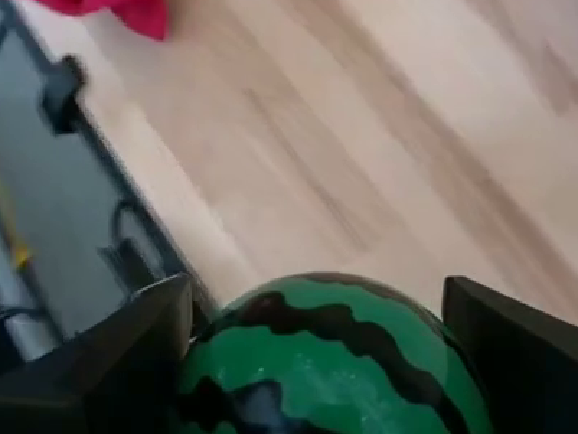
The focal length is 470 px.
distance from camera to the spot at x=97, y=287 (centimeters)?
172.1 centimeters
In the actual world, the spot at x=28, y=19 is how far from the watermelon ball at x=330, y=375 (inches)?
15.6 inches
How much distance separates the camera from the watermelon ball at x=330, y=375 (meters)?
0.069 meters
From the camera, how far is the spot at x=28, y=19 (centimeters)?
35.4 centimeters
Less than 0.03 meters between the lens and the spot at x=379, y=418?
no
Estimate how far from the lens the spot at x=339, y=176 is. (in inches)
9.6 inches
